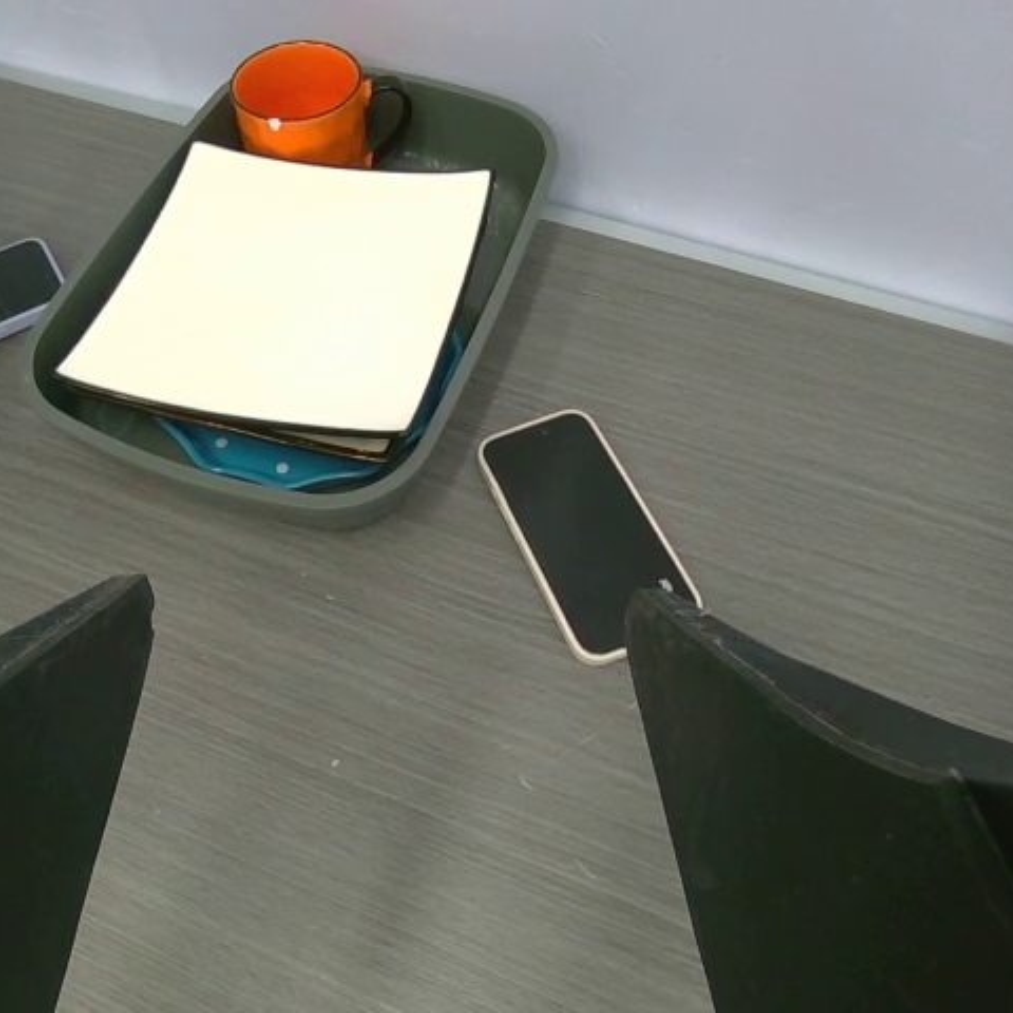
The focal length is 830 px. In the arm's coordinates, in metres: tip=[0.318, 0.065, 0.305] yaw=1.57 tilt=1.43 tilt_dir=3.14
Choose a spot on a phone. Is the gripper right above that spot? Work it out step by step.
Phone: pixel (591, 539)
Spot straight below the gripper: (412, 860)
Gap right in the picture ≈ 0.102 m
Gap up in the picture ≈ 0.165 m
Picture right, in the arm's axes = (cos(yaw), sin(yaw)) = (cos(1.57), sin(1.57)) = (0.001, 1.000)
Picture up, in the arm's axes = (-sin(yaw), cos(yaw)) = (-1.000, 0.001)
Move = gap right × picture right + gap up × picture up = 0.102 × (0.001, 1.000) + 0.165 × (-1.000, 0.001) = (-0.165, 0.102) m
New position = tip + move = (0.318, 0.065) + (-0.165, 0.102) = (0.153, 0.167) m
Distance to move = √((-0.165)² + 0.102²) = 0.194 m
Lined up (within 0.02 m)? 0.194 ≥ 0.02, so no
